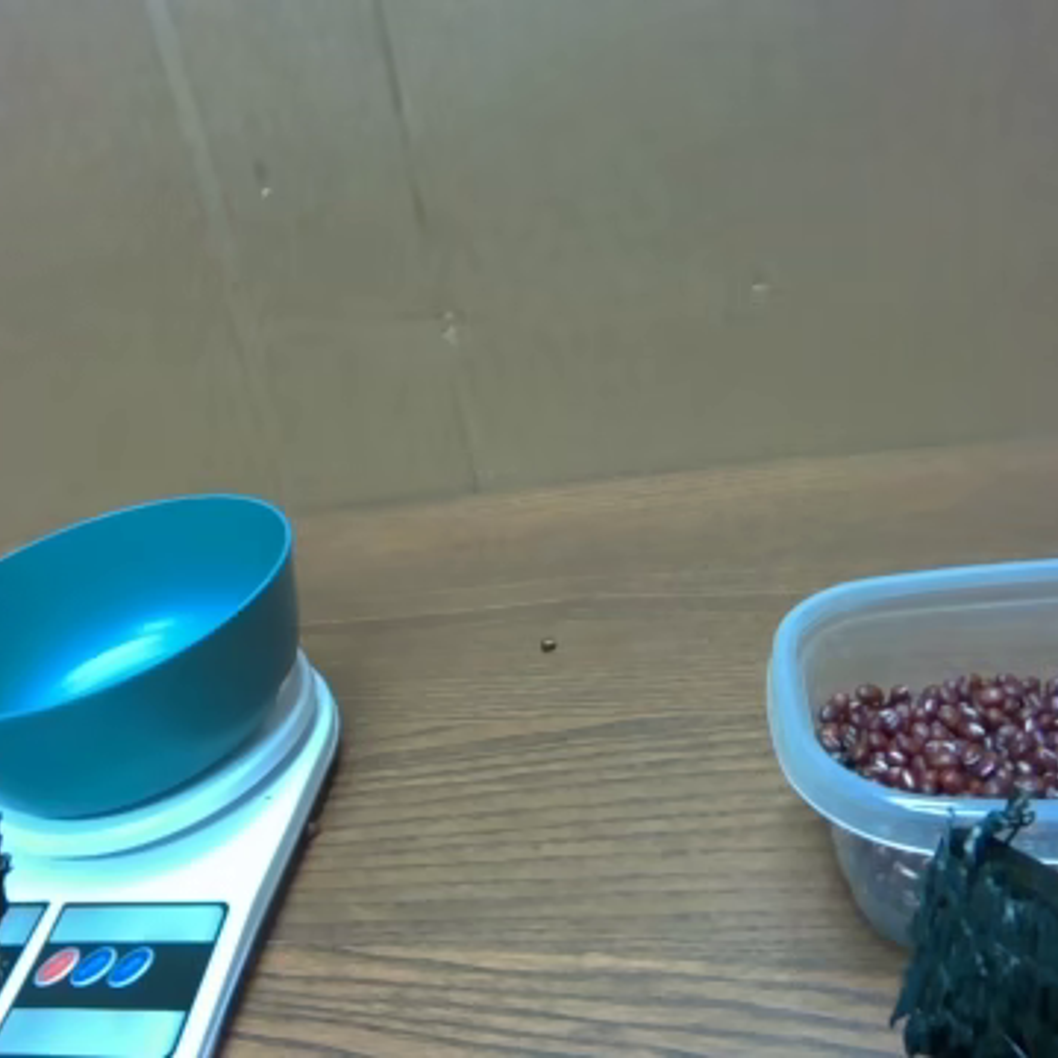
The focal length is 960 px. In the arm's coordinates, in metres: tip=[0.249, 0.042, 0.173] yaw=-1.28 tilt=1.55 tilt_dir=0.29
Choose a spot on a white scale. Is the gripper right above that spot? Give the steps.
White scale: pixel (142, 886)
Going straight down, the gripper lands: below the picture
Gap right in the picture ≈ -0.153 m
Gap up in the picture ≈ 0.180 m
Picture right, in the arm's axes = (cos(yaw), sin(yaw)) = (cos(-1.28), sin(-1.28)) = (0.287, -0.958)
Picture up, in the arm's axes = (-sin(yaw), cos(yaw)) = (0.958, 0.287)
Move = gap right · picture right + gap up · picture up = -0.153 · (0.287, -0.958) + 0.180 · (0.958, 0.287) = (0.129, 0.198) m
Goal = tip + move = (0.249, 0.042) + (0.129, 0.198) = (0.378, 0.240) m
Length of the move = √(0.129² + 0.198²) = 0.236 m
Lined up (within 0.02 m)? 0.236 ≥ 0.02, so no
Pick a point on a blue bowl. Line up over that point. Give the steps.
Blue bowl: pixel (142, 603)
Going straight down, the gripper lands: below the picture
Gap right in the picture ≈ -0.185 m
Gap up in the picture ≈ 0.324 m
Picture right, in the arm's axes = (cos(yaw), sin(yaw)) = (cos(-1.28), sin(-1.28)) = (0.287, -0.958)
Picture up, in the arm's axes = (-sin(yaw), cos(yaw)) = (0.958, 0.287)
Move = gap right · picture right + gap up · picture up = -0.185 · (0.287, -0.958) + 0.324 · (0.958, 0.287) = (0.257, 0.270) m
Goal = tip + move = (0.249, 0.042) + (0.257, 0.270) = (0.506, 0.312) m
Length of the move = √(0.257² + 0.270²) = 0.373 m
Lined up before moving (within 0.02 m)? 0.373 ≥ 0.02, so no
